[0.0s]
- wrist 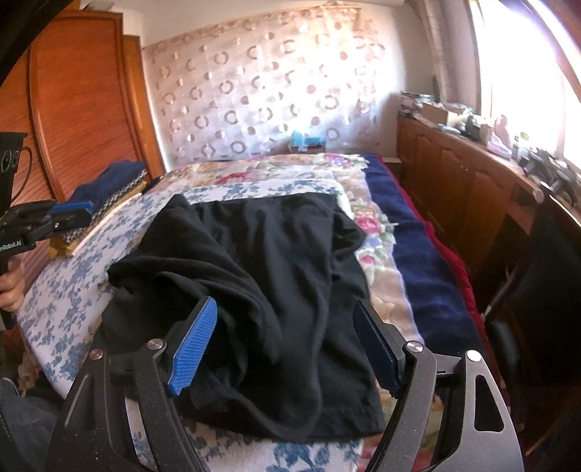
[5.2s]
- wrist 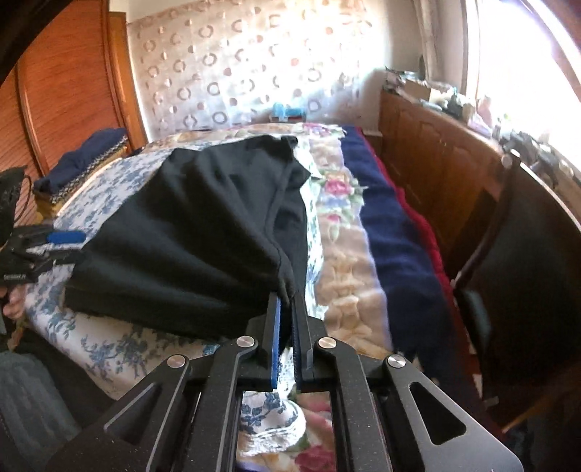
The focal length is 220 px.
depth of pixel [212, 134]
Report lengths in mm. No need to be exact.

1318 mm

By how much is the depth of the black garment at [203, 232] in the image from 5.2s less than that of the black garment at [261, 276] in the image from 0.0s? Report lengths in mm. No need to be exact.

40 mm

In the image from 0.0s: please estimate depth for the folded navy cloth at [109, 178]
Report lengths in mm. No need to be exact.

393 mm

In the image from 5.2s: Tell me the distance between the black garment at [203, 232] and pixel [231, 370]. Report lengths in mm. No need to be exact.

125 mm

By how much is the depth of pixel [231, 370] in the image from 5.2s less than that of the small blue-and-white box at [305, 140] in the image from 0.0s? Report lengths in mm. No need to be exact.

1818 mm

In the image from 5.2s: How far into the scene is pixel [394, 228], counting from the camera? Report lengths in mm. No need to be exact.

592 mm

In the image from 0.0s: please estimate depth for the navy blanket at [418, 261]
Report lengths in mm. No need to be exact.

563 mm

